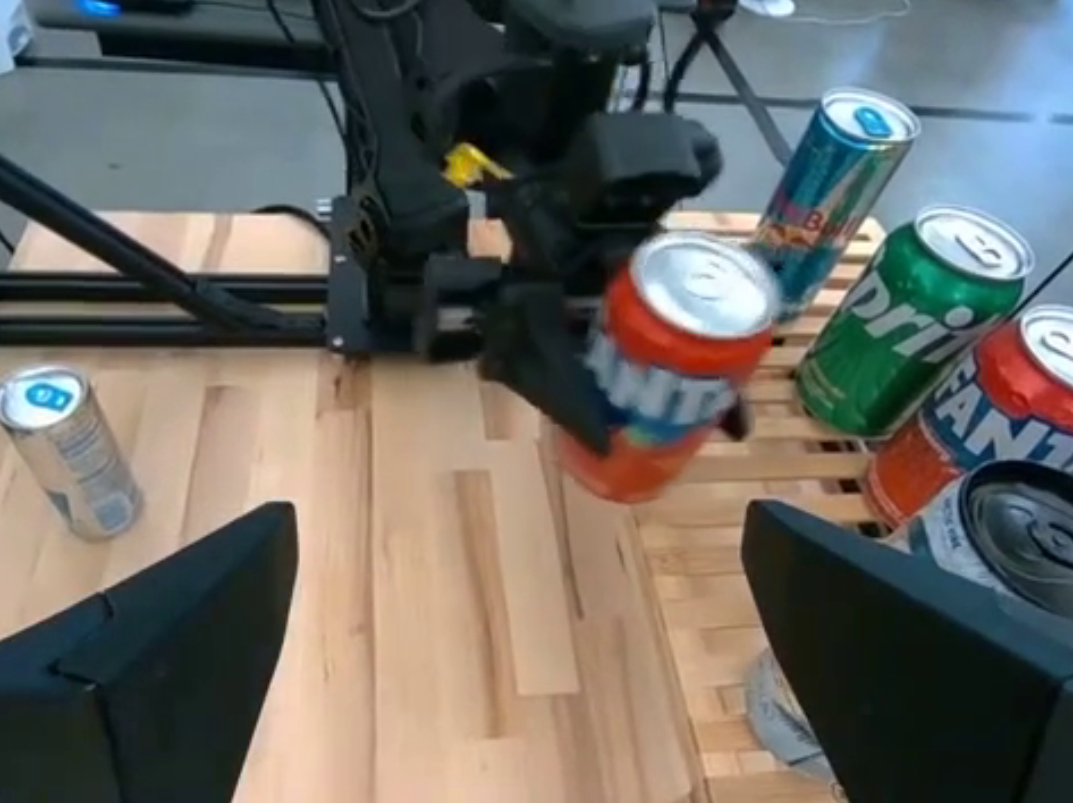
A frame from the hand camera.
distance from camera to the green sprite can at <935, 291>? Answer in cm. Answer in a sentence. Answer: The camera is separated from the green sprite can at <935, 291> by 33.8 centimetres.
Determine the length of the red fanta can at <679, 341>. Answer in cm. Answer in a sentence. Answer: The real-world length of the red fanta can at <679, 341> comes to approximately 12.1 centimetres.
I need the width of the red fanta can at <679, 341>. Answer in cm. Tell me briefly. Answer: The red fanta can at <679, 341> is roughly 6.1 centimetres across.
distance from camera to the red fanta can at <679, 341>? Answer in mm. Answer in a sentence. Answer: The distance from the camera to the red fanta can at <679, 341> is 264 millimetres.
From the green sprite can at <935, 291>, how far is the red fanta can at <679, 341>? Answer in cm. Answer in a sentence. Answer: The segment joining the green sprite can at <935, 291> and the red fanta can at <679, 341> has a length of 16.3 centimetres.
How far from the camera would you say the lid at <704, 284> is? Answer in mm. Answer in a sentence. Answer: The range from the camera to the lid at <704, 284> is 273 millimetres.
